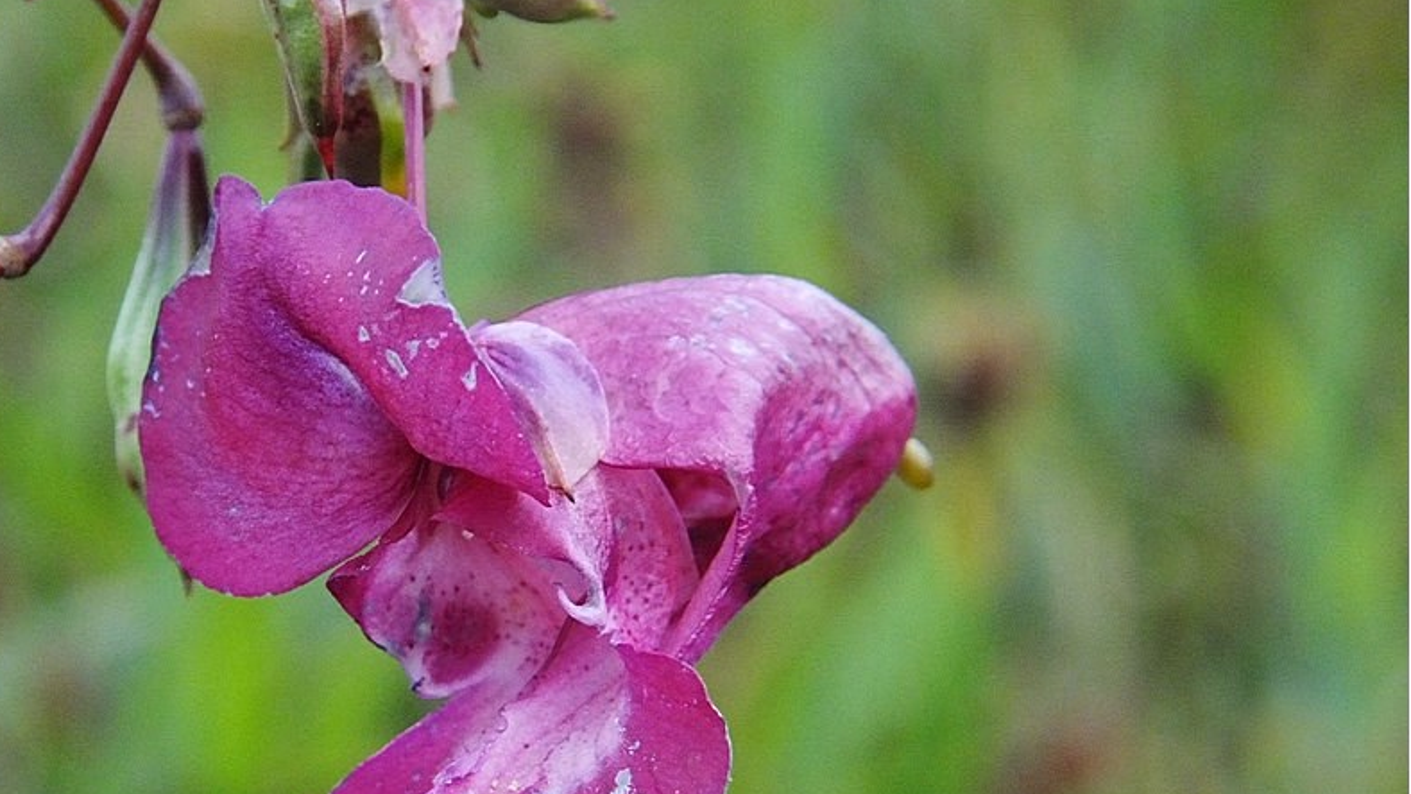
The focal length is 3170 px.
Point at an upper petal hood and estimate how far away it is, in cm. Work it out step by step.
Location: (310, 388)
Opposite edges: (226, 590), (389, 196)
Span in pixels = sqrt((389 - 226)**2 + (590 - 196)**2) = 426 px
Physical span ~ 1.6 cm
Depth = focal length * physical span / span in pixels = 3170 * 1.6 / 426 = 11.9 cm
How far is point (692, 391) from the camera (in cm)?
12.5
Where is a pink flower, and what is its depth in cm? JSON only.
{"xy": [502, 606], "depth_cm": 12.8}
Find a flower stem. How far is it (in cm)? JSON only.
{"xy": [115, 86], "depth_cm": 12.6}
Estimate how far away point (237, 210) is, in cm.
12.0
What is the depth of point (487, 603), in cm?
12.8
